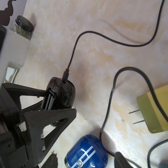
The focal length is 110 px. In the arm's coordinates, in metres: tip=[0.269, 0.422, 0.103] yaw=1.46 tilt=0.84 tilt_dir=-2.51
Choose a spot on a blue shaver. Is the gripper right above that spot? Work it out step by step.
Blue shaver: at (85, 166)
Going straight down, the gripper lands at: (123, 138)
Error right in the picture ≈ -0.046 m
Error up in the picture ≈ -0.037 m
Picture right, in the arm's axes = (cos(yaw), sin(yaw)) = (cos(1.46), sin(1.46)) = (0.111, 0.994)
Picture up, in the arm's axes = (-sin(yaw), cos(yaw)) = (-0.994, 0.111)
Move = error right × picture right + error up × picture up = -0.046 × (0.111, 0.994) + (-0.037) × (-0.994, 0.111) = (0.032, -0.050) m
Target = tip + move = (0.269, 0.422) + (0.032, -0.050) = (0.301, 0.372) m
Length of the move = √(0.032² + (-0.050)²) = 0.059 m
Lined up (within 0.02 m)? 0.059 ≥ 0.02, so no
